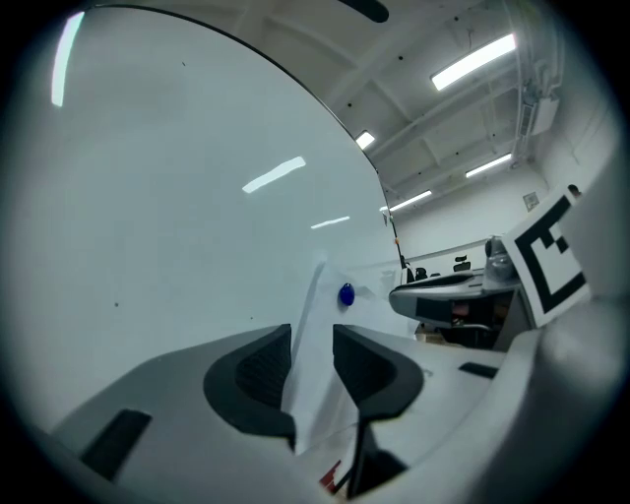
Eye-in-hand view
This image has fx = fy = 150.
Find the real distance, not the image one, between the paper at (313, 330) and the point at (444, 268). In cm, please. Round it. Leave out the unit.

616

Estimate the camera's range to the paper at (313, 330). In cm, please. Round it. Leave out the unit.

13

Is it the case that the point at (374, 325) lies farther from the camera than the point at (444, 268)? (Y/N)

N

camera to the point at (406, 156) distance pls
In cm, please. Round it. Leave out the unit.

289

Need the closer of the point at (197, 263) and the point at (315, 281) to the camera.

point at (197, 263)

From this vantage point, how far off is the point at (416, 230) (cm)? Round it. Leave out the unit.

491

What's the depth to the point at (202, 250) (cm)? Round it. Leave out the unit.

8

